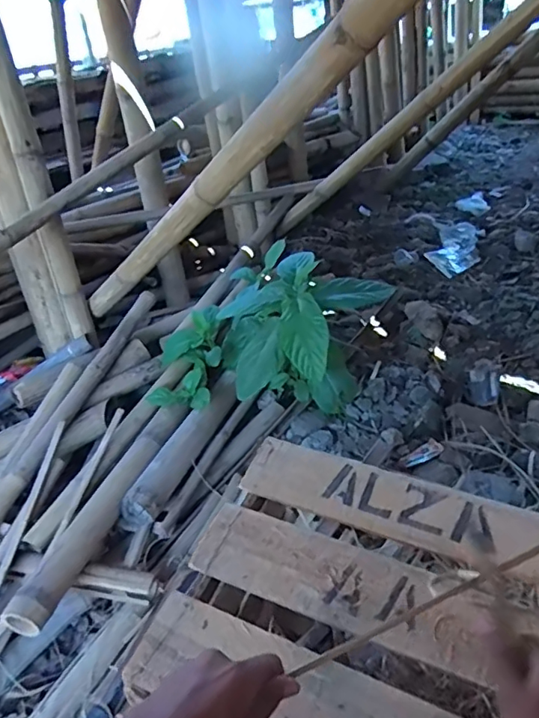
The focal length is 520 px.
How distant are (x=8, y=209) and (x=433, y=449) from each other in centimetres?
125.7

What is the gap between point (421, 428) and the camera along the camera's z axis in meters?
1.326

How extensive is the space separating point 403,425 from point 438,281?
0.734 meters

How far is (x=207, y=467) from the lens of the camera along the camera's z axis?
46.37 inches

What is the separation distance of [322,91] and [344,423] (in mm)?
849

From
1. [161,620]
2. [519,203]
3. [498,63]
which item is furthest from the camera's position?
[519,203]

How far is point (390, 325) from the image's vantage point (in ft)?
5.481

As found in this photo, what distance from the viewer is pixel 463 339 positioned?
1.562 meters

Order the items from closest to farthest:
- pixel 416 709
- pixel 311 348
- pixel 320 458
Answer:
pixel 416 709 < pixel 320 458 < pixel 311 348

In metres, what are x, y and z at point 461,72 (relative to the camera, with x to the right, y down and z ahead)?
(0.537, -0.803, 1.418)

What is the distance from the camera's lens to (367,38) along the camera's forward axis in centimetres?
66.1

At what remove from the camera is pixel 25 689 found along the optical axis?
0.908 meters

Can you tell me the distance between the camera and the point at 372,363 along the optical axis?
1.564 meters

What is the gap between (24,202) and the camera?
51.79 inches

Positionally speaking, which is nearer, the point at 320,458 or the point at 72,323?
the point at 320,458

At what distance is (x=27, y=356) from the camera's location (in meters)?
1.618

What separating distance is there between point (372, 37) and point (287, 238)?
58.61 inches

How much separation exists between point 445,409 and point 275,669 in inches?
43.17

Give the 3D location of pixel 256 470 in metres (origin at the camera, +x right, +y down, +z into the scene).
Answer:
(-0.018, 0.151, 0.709)

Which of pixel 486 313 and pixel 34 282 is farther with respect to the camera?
pixel 486 313

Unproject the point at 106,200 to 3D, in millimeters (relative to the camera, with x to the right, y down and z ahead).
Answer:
(-545, -533, 1706)

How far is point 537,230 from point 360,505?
1.925m

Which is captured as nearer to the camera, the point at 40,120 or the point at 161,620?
the point at 161,620
